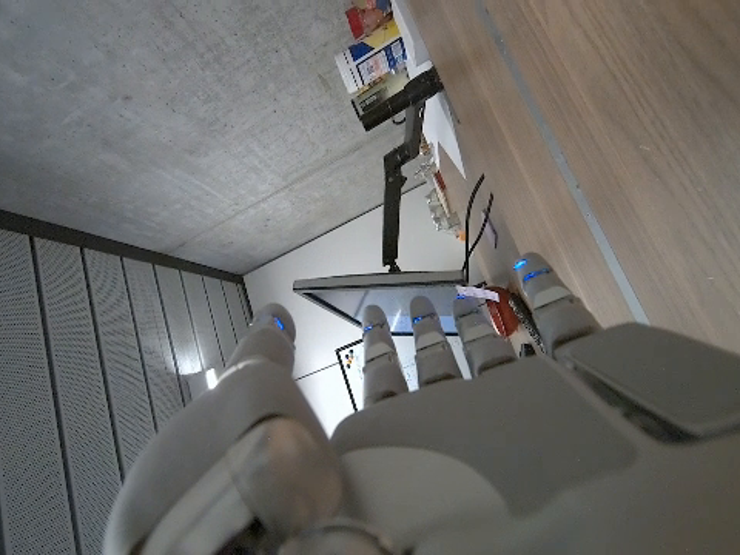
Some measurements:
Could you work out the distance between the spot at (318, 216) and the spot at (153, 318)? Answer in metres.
1.10 metres.
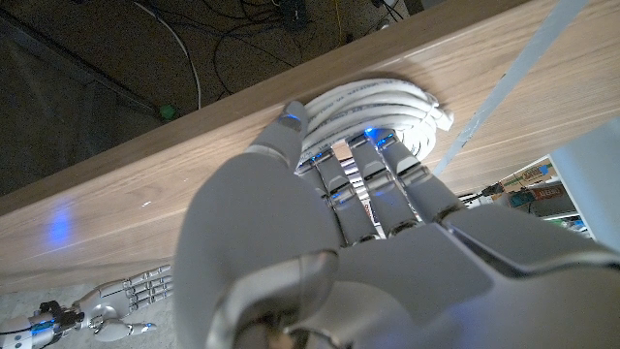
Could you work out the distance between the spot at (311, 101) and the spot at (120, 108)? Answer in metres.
1.37 metres.
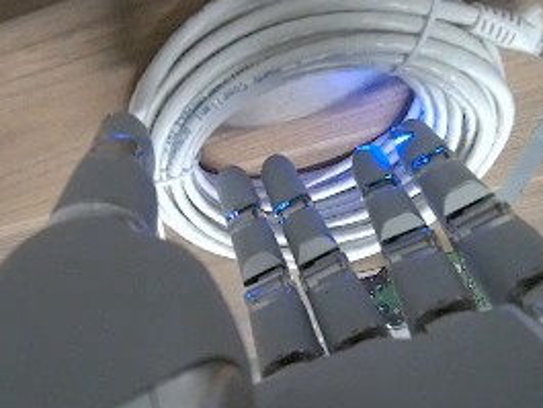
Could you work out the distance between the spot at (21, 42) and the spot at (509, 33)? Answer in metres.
0.16 metres.
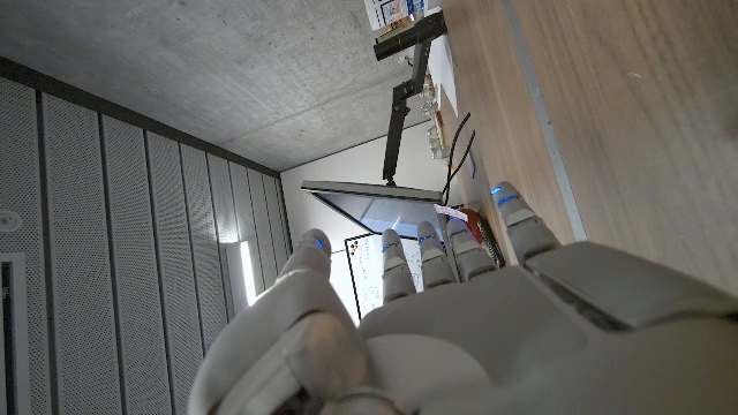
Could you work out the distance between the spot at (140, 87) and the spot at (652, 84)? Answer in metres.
1.77 metres.
